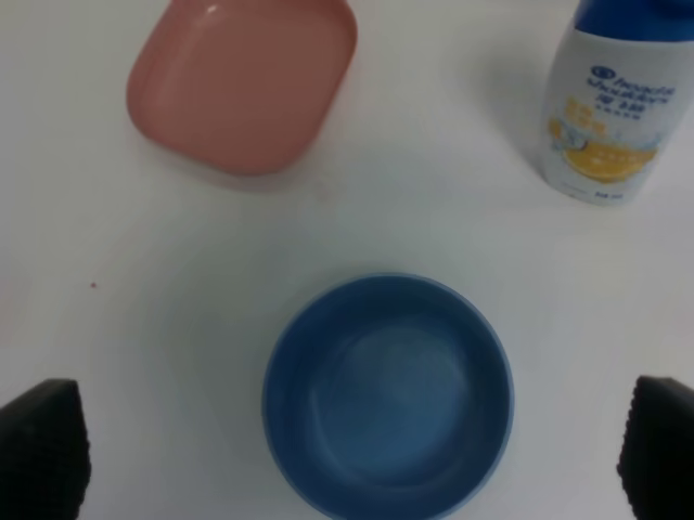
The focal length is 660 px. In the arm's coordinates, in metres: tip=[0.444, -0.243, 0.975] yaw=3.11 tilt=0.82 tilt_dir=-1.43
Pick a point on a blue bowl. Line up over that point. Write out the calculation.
Blue bowl: pixel (388, 395)
Going straight down, the gripper lands at: (418, 498)
Offset right in the image ≈ -0.013 m
Offset up in the image ≈ 0.050 m
Image right, in the arm's axes = (cos(yaw), sin(yaw)) = (cos(3.11), sin(3.11)) = (-1.000, 0.032)
Image up, in the arm's axes = (-sin(yaw), cos(yaw)) = (-0.032, -1.000)
Move = offset right × image right + offset up × image up = -0.013 × (-1.000, 0.032) + 0.050 × (-0.032, -1.000) = (0.011, -0.050) m
New position = tip + move = (0.444, -0.243) + (0.011, -0.050) = (0.455, -0.293) m
Length of the move = √(0.011² + (-0.050)²) = 0.051 m
Lined up already (within 0.02 m)? 0.051 ≥ 0.02, so no
